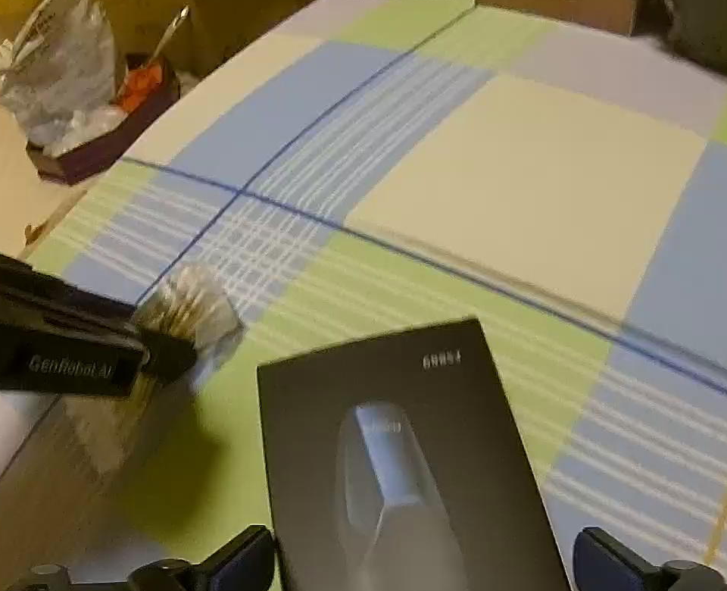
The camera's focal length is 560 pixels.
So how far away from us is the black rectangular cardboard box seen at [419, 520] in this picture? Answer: 0.130 meters
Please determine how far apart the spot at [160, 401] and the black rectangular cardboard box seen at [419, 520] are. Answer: 0.156 meters
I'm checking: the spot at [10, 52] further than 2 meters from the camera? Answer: no
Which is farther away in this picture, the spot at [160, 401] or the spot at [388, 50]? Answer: the spot at [388, 50]
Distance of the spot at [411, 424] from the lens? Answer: 0.157 meters
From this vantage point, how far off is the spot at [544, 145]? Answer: 0.310 meters
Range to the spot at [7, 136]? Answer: 1.157 meters
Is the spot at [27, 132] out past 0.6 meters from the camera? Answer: yes
